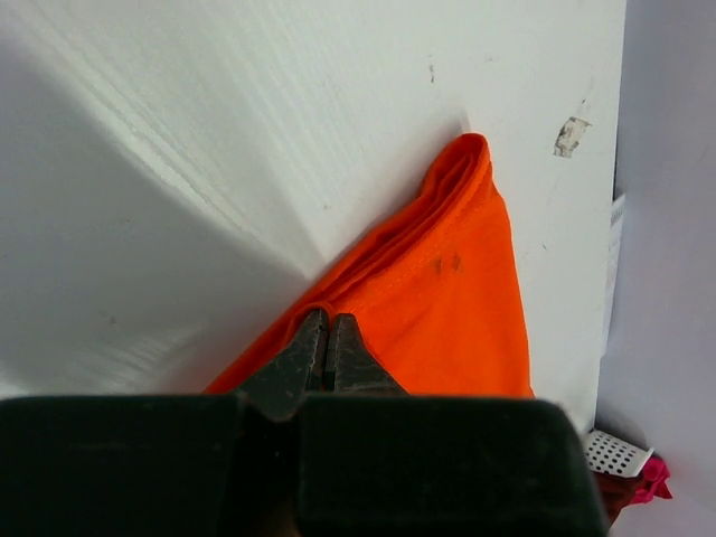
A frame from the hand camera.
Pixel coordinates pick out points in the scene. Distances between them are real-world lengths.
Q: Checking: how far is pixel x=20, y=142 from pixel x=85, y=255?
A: Just about 2.7 centimetres.
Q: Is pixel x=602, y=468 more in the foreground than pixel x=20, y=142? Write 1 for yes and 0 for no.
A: 0
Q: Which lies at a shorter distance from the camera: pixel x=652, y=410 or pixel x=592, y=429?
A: Pixel x=652, y=410, it seems.
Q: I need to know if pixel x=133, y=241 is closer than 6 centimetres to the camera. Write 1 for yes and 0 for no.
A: 0
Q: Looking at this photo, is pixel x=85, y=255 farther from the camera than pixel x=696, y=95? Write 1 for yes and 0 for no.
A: 0
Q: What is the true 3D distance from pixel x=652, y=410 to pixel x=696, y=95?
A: ~54.9 centimetres
